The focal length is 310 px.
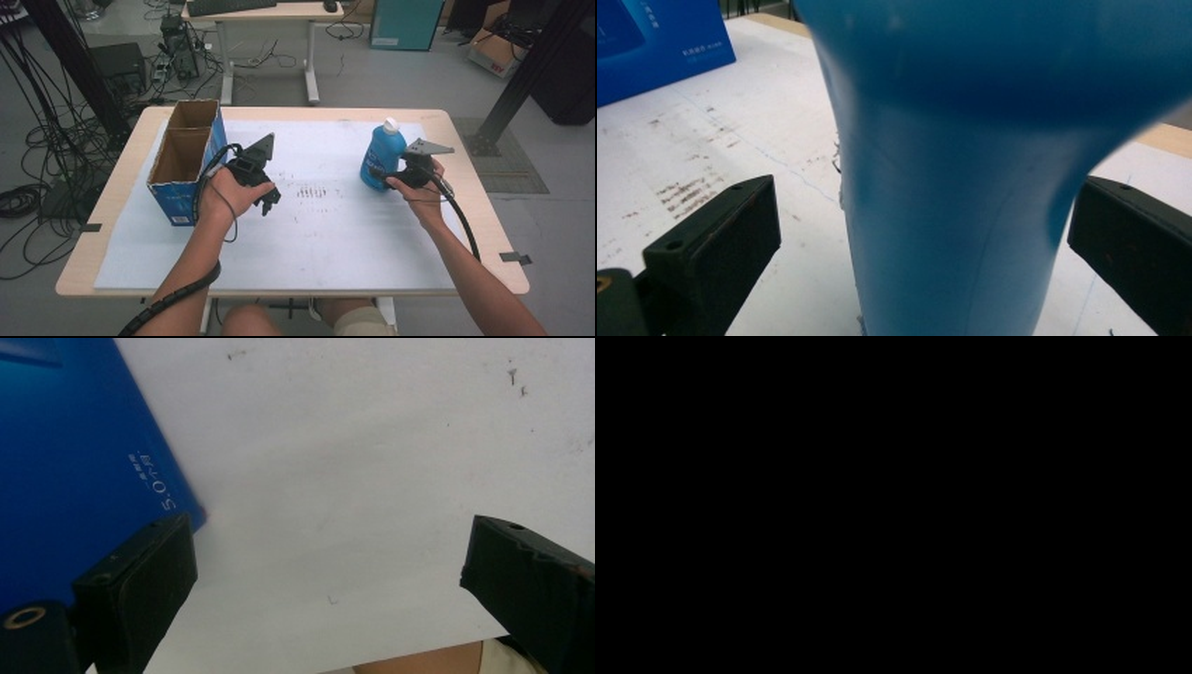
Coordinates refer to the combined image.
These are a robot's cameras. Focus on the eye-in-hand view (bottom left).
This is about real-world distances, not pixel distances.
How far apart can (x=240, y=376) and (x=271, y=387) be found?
0.018 m

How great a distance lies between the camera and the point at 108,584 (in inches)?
2.31

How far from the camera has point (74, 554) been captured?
0.101 m

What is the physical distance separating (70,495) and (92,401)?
1.96 inches

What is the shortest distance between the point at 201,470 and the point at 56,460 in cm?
8.3

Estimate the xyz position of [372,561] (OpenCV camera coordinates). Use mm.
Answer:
(48, 36, 197)

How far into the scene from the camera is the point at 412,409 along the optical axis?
0.164 m

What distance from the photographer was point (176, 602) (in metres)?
0.088

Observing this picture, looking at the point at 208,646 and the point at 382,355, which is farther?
the point at 208,646

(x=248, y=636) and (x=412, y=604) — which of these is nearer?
(x=412, y=604)

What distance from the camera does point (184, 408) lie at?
0.175m

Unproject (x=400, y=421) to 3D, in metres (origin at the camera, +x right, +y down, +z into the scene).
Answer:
(0.056, -0.047, 0.166)

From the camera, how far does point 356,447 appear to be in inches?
6.83

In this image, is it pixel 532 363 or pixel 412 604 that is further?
pixel 412 604

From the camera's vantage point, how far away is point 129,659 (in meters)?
0.063

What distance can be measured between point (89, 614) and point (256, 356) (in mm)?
146

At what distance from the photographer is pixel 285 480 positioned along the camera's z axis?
18.4cm

